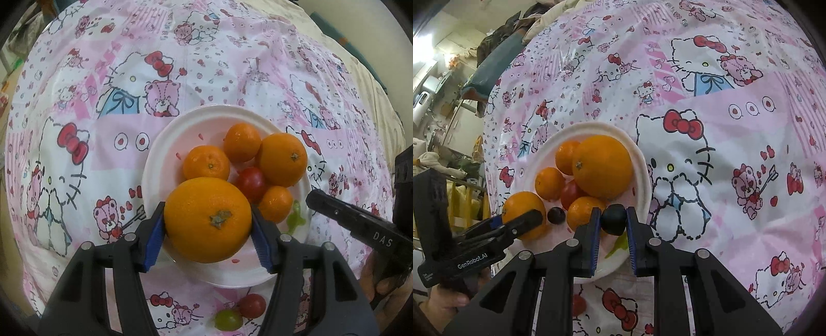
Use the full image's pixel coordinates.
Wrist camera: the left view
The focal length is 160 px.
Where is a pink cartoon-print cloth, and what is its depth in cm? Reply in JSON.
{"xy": [103, 129], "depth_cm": 13.8}
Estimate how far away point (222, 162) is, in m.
0.15
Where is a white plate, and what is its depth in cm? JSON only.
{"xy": [165, 144], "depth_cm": 14.5}
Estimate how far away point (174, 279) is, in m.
0.12
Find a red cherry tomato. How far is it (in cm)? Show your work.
Position in the image: (250, 183)
Edge pixels: (241, 171), (263, 196)
Size in pixels = √((263 - 241)² + (196 - 171)²) = 33 px
Real size ≈ 3.5 cm
Depth = focal length × real size / size in pixels = 160 × 3.5 / 33 = 17.0 cm
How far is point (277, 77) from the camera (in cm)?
26.1
